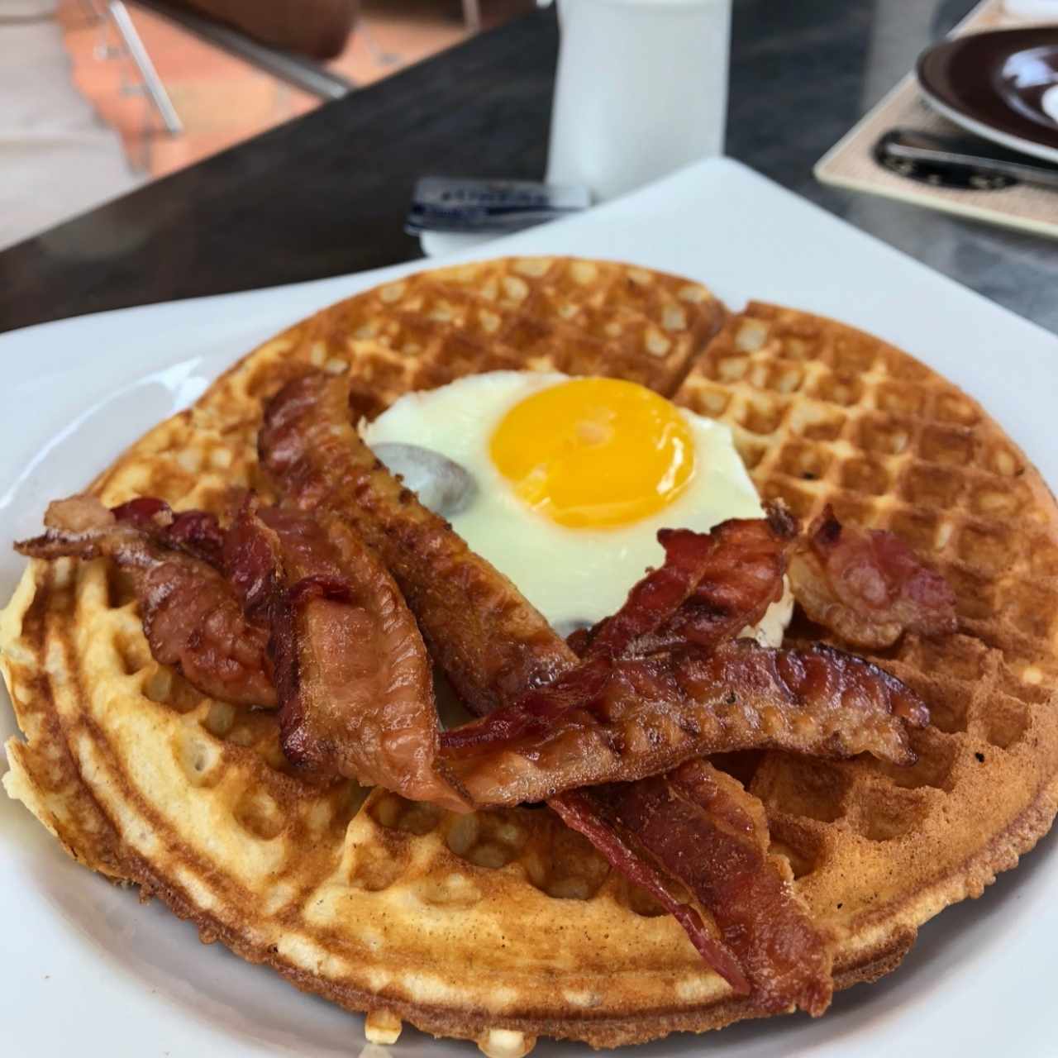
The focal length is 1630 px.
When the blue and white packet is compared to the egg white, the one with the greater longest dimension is the egg white.
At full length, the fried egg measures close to 92 millimetres.
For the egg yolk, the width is 41 millimetres.
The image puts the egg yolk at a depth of 327 millimetres.
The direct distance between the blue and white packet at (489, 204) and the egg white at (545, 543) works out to 163 millimetres.
